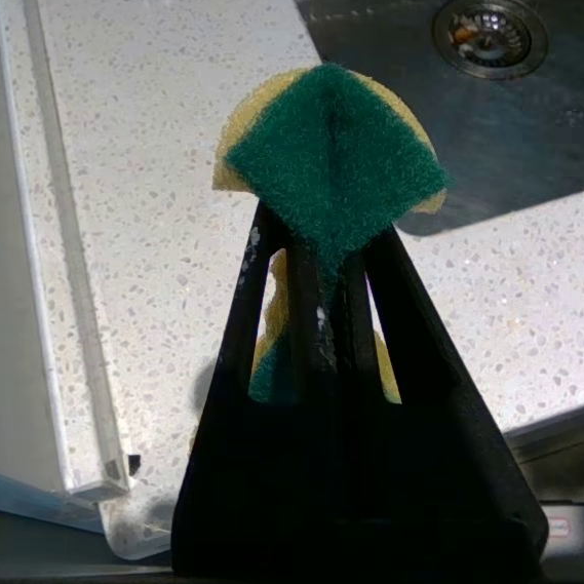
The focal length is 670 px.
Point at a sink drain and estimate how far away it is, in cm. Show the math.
Position in the image: (490, 34)
Opposite edges: (433, 36), (546, 36)
Size in pixels = 546 - 433 = 113 px
Real size ≈ 11.8 cm
Depth = focal length × real size / size in pixels = 670 × 11.8 / 113 = 70.0 cm
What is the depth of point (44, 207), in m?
0.304
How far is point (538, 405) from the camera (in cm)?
29.2
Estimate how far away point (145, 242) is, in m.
0.343
